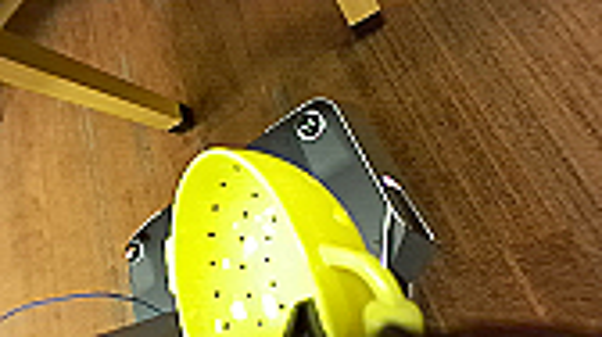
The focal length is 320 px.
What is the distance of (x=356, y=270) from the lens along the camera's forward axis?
0.117m

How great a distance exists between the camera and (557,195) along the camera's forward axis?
0.627 meters

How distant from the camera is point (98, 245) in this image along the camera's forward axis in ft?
4.491

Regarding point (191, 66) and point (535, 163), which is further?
point (191, 66)

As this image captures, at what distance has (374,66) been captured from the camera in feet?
2.735

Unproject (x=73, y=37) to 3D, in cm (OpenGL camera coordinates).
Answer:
(-115.3, 66.6, -164.2)

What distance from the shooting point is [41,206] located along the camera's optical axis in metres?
1.663

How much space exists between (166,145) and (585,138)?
3.940 ft

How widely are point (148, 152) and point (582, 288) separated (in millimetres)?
1325

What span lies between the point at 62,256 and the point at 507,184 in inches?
70.25

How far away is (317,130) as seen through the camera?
56.4cm

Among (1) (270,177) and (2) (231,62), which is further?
(2) (231,62)

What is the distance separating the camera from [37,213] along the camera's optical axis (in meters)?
1.678

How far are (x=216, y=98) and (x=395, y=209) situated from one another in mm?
814

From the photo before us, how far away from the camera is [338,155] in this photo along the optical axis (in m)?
0.526

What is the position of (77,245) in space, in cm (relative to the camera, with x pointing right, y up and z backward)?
(-100.3, -34.8, -145.3)

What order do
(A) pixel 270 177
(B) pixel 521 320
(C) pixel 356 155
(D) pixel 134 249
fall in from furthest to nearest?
(D) pixel 134 249 → (B) pixel 521 320 → (C) pixel 356 155 → (A) pixel 270 177

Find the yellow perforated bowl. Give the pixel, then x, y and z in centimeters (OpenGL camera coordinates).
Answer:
(259,252), at (-2.5, -5.2, -19.9)
